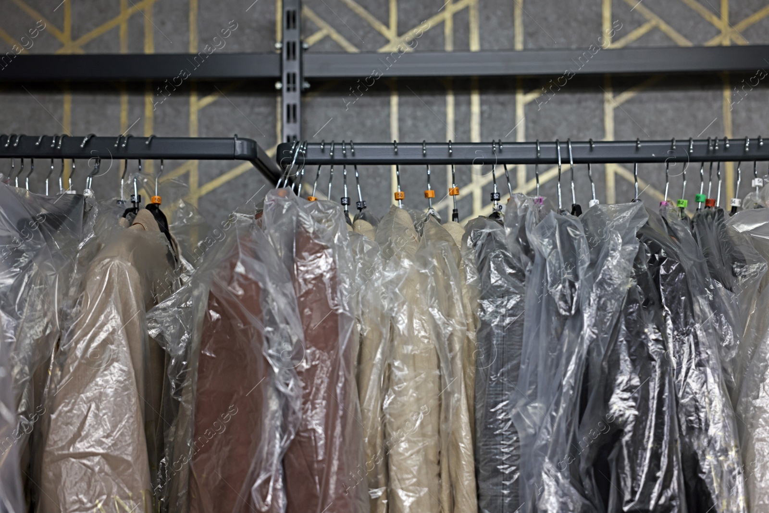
Distance (the hanger hook at (572, 171), the black metal rail at (527, 152)) - 0.3 feet
estimated depth of the black metal rail at (527, 152) - 4.0 feet
the hanger hook at (572, 171) longest dimension - 0.3 feet
